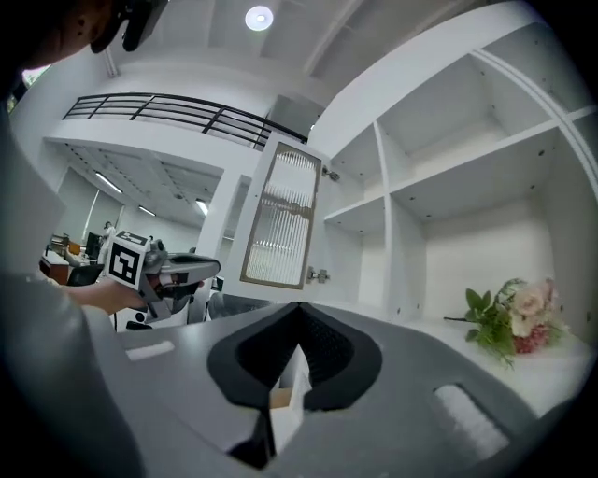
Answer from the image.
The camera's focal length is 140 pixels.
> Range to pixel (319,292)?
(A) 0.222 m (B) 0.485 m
(B)
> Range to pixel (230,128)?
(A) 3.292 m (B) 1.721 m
(B)
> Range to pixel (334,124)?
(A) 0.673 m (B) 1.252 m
(B)
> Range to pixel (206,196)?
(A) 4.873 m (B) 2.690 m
(B)
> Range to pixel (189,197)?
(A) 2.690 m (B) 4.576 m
(A)
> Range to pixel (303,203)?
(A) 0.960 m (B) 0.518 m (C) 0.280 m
(B)
